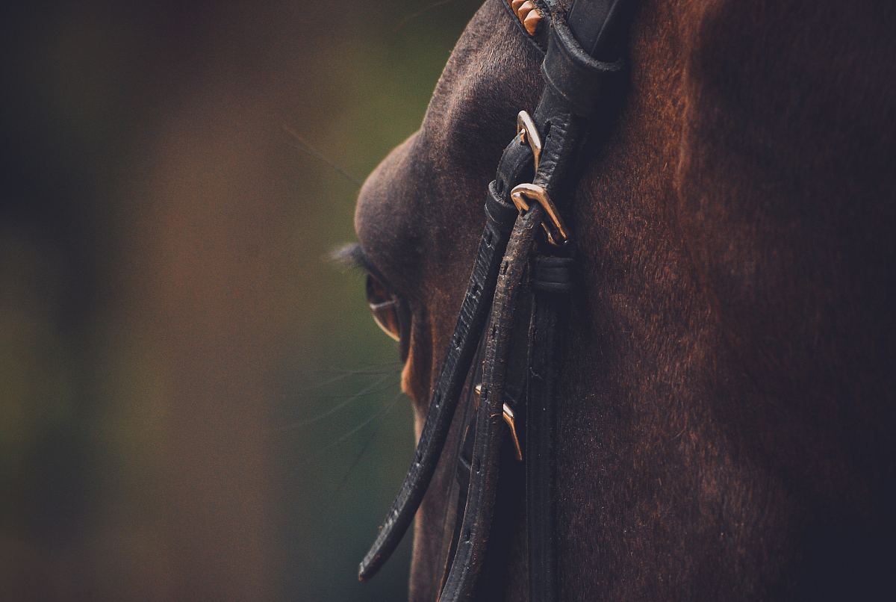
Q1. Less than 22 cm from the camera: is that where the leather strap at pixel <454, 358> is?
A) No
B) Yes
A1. A

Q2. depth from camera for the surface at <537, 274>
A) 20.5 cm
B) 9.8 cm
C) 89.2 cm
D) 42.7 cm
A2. D

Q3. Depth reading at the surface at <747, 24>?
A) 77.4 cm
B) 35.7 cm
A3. B

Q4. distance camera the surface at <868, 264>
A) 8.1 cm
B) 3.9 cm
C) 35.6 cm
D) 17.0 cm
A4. C

